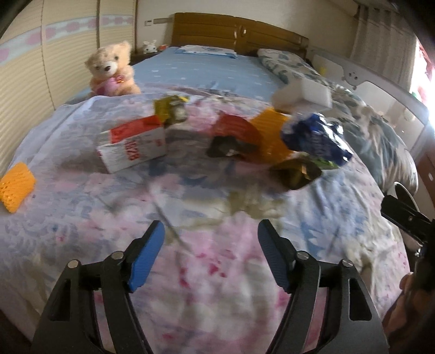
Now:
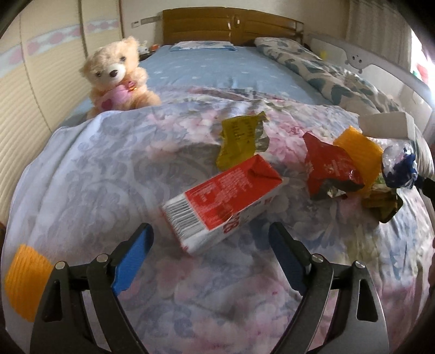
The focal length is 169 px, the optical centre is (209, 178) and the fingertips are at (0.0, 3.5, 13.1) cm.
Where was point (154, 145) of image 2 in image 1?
[119, 117]
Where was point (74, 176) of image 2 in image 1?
[66, 133]
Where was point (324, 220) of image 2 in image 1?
[209, 168]
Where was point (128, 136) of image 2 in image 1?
[106, 112]
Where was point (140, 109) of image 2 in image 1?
[121, 96]
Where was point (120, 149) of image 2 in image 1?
[99, 119]
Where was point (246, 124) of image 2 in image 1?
[165, 101]
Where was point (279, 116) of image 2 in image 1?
[222, 105]
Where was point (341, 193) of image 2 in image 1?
[234, 152]
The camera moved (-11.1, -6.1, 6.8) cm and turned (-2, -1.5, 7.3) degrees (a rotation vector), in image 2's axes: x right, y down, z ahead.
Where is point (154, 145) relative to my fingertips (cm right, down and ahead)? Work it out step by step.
Match in image 1: (119, 117)
Lens distortion: too large to triangulate
Depth by eye ≈ 21.5 cm
Right of the camera ≈ -7.4 cm
Down from the camera ≈ -4.6 cm
Offset = (right, down, depth) − fingertips = (-7.4, -4.6, 21.5) − (0.0, 3.5, 13.1) = (-7.4, -8.1, 8.4) cm
Between the fingers? no
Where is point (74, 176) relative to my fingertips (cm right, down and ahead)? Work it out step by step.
Match in image 1: (66, 133)
Lens distortion: too large to triangulate
Depth by eye ≈ 18.3 cm
Right of the camera ≈ -19.2 cm
Down from the camera ≈ -0.3 cm
Offset = (right, down, depth) − fingertips = (-19.2, -0.3, 18.3) − (0.0, 3.5, 13.1) = (-19.2, -3.8, 5.2) cm
Between the fingers? no
